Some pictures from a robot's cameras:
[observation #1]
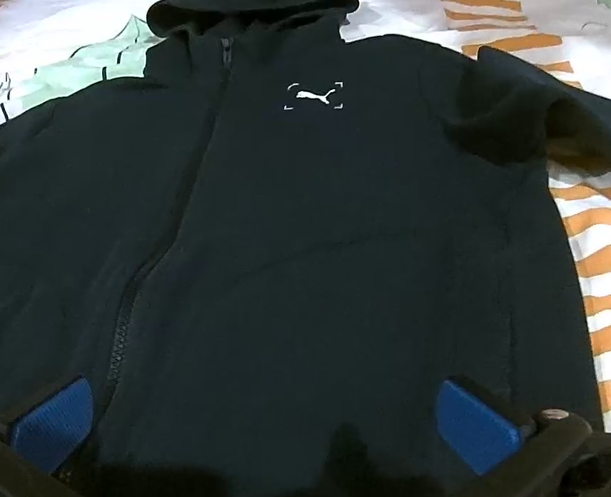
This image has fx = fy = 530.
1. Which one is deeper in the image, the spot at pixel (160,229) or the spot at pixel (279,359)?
The spot at pixel (160,229)
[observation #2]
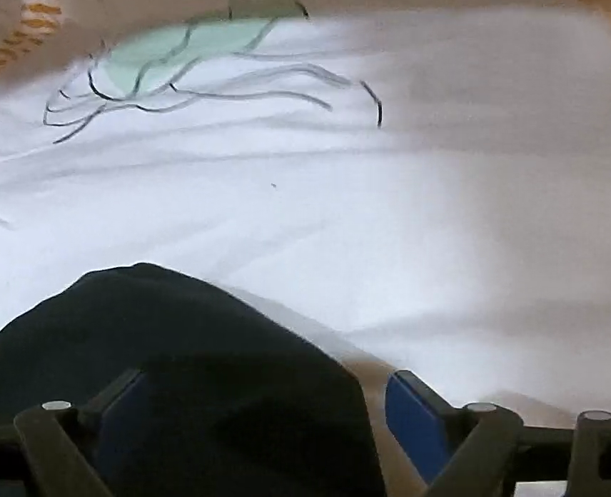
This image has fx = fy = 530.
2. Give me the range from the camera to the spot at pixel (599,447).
7.8 cm
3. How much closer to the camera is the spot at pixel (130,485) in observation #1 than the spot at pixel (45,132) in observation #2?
23.1 cm
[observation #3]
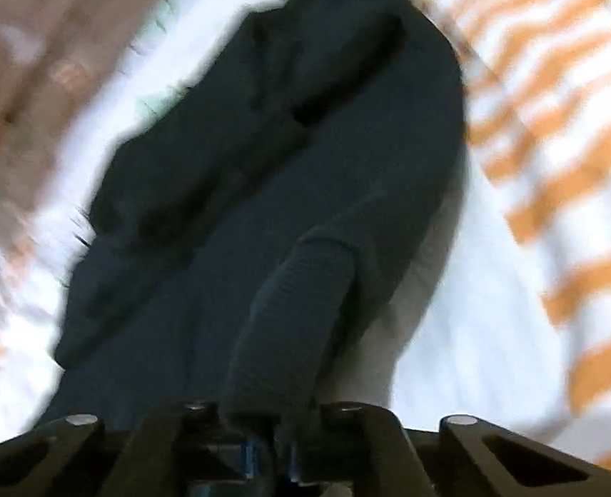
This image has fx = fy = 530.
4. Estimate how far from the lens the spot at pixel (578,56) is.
18.9 cm
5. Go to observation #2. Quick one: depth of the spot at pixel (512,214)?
21.5 cm
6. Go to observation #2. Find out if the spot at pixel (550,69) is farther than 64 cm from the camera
No
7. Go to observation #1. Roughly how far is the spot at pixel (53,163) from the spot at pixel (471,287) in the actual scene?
31.9 cm
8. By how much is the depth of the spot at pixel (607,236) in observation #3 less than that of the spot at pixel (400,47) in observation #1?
29.0 cm
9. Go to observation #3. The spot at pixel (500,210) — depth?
19.1 cm
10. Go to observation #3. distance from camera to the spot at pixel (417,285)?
20.6 cm
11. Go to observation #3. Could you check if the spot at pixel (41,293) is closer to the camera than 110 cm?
Yes
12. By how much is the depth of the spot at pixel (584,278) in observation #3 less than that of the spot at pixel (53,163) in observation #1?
23.0 cm
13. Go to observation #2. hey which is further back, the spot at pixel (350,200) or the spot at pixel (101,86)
The spot at pixel (101,86)
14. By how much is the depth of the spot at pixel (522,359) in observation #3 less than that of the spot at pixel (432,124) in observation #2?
10.4 cm
